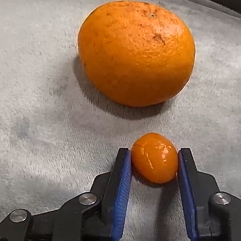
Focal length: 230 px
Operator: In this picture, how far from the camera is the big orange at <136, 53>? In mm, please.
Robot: Depth: 113 millimeters.
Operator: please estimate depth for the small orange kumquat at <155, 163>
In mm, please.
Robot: Roughly 112 millimeters from the viewpoint.
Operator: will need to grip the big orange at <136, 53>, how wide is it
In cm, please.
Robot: About 6.7 centimeters, judging by the image.
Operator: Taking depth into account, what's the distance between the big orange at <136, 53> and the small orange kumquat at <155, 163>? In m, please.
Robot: Around 0.056 meters.
